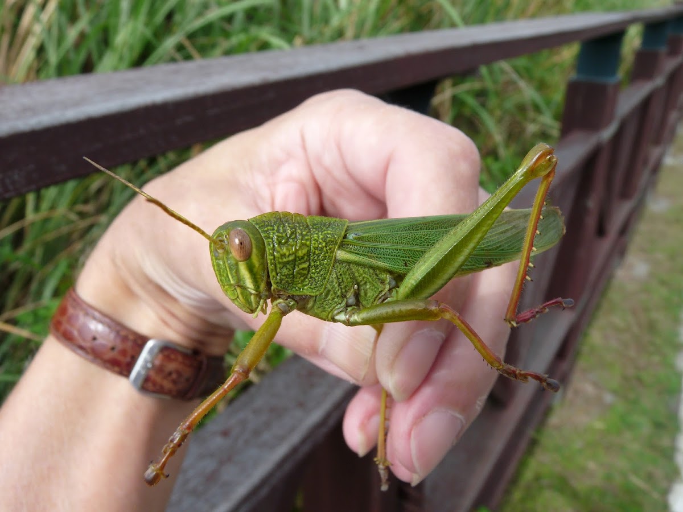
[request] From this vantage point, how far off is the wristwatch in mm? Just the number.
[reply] 223
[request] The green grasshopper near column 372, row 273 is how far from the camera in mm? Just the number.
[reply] 206
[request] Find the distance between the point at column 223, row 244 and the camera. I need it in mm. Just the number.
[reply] 181
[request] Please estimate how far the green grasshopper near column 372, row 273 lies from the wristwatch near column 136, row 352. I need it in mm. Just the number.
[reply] 76
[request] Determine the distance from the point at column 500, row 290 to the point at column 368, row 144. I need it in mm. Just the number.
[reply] 58
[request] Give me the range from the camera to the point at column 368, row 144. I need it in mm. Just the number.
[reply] 222
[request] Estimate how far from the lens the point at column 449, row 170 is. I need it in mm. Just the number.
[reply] 207
